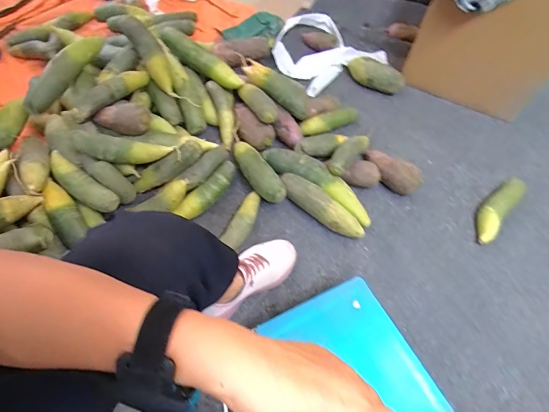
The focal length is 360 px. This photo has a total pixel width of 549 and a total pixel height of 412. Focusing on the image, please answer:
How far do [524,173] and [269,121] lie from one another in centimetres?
66.3

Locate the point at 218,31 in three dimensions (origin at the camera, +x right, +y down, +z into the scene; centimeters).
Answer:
(-19.5, -59.3, 119.9)

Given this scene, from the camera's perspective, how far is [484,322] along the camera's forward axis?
0.744 metres

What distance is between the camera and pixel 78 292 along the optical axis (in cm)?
22.2

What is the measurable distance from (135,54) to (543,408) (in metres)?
1.122

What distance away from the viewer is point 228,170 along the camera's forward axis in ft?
2.785

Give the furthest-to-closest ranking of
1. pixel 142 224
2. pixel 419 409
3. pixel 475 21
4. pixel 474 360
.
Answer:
pixel 475 21, pixel 474 360, pixel 419 409, pixel 142 224

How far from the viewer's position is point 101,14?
1.207m

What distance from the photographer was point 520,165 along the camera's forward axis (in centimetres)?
96.8

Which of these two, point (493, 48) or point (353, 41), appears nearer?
point (493, 48)

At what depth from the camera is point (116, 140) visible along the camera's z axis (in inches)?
29.90

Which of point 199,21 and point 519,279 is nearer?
point 519,279

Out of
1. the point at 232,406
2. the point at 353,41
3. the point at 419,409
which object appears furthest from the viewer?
the point at 353,41

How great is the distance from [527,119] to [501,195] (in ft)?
1.124

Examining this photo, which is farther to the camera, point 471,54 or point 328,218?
point 471,54

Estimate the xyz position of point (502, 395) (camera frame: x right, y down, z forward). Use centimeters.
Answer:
(41.1, 34.3, 67.9)

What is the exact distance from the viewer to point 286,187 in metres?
0.830

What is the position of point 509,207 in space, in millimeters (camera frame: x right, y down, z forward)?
(547, 3, 877)

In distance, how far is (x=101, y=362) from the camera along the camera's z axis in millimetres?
223

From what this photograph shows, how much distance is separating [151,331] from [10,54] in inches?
50.07

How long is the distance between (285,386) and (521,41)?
1.074 metres

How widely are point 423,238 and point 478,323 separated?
0.662 feet

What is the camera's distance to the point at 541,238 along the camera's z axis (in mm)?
852
